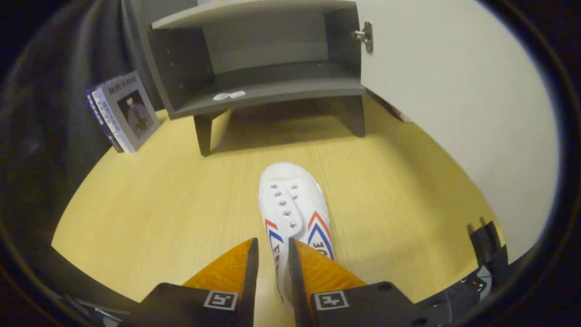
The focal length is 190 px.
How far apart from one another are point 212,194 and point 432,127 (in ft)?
1.065

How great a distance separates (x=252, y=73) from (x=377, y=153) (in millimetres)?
366

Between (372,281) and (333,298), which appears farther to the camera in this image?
(372,281)

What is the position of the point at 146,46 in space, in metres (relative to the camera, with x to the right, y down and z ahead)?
(-0.227, -0.220, 0.190)

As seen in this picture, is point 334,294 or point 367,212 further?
point 367,212

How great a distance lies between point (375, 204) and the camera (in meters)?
0.265

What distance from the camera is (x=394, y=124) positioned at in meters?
0.438

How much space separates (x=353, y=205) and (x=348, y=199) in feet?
0.045

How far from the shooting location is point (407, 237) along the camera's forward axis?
21.4 cm

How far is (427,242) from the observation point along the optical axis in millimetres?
202

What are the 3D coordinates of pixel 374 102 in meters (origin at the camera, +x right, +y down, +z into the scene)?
(0.263, -0.216, 0.543)

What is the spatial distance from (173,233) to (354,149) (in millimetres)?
362

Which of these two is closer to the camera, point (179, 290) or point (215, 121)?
point (179, 290)

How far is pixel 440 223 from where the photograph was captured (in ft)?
0.721

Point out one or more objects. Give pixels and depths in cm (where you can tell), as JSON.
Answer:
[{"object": "open door", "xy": [453, 74]}, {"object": "white canvas shoe", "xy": [293, 211], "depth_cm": 20.8}, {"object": "small white tag-like scrap", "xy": [226, 95], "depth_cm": 31.3}, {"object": "wooden floor", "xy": [143, 205], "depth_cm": 28.0}]

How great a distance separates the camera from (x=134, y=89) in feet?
1.320

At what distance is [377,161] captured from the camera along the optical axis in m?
0.336

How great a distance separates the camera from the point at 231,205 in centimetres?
28.1
